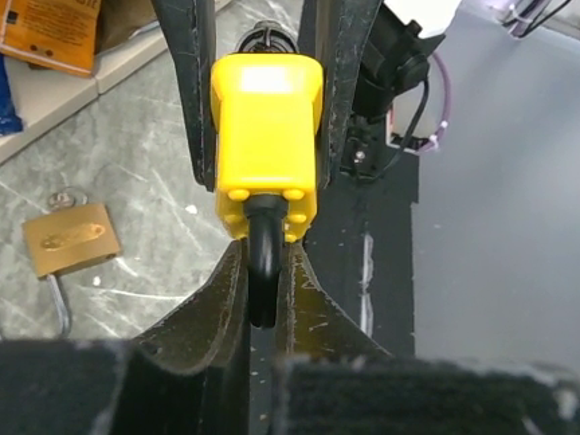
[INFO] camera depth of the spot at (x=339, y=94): 14.1 cm.
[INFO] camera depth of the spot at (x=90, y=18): 48.0 cm.
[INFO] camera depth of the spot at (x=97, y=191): 47.4 cm.
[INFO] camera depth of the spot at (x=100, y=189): 47.5 cm.
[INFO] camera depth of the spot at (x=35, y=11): 45.7 cm.
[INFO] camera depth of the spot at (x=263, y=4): 65.3 cm.
